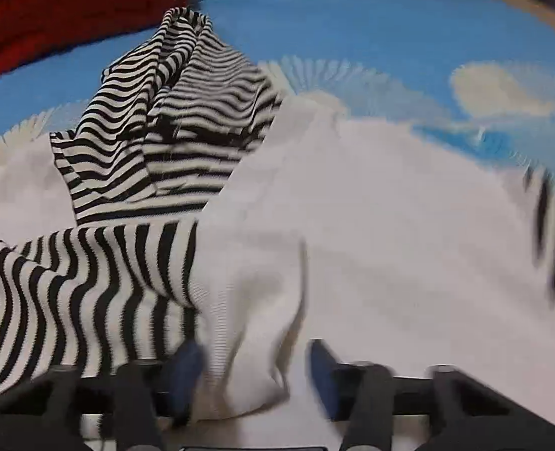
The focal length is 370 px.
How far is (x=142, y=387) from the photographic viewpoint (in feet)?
0.26

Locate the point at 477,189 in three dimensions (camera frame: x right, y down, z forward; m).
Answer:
(0.143, -0.028, 0.242)

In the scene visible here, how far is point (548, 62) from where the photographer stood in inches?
18.18

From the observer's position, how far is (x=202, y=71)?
15.65 inches

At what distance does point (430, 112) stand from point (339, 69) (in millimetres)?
132

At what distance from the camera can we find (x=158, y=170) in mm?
280

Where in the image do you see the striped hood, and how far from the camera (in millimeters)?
(183, 123), 306 millimeters

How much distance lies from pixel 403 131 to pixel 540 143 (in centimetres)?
16.3

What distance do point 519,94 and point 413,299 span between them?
355 millimetres

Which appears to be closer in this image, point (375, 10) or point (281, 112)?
point (281, 112)

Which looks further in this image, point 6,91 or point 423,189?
point 6,91

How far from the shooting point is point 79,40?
63.4 centimetres

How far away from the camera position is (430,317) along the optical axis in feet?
0.61

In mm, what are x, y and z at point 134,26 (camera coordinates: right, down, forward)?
(-275, -403, 640)

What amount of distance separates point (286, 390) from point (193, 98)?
0.28 metres

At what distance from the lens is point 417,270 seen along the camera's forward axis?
20.5 centimetres

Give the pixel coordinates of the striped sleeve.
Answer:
(33,294)

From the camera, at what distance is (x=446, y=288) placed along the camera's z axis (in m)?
0.20

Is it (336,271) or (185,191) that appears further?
(185,191)
